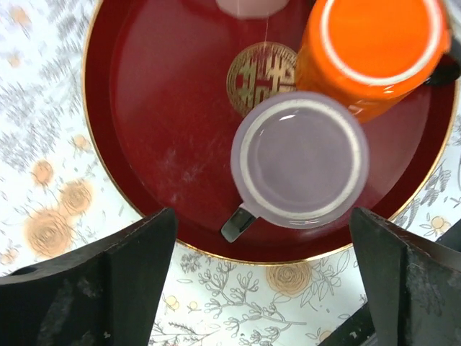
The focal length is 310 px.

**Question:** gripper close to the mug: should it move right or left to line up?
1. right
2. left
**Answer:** 1

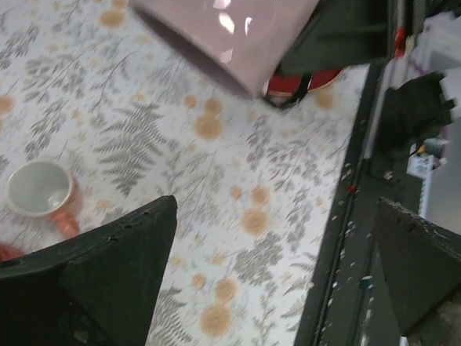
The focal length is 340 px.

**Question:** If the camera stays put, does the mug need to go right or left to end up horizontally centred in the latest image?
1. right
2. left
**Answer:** 1

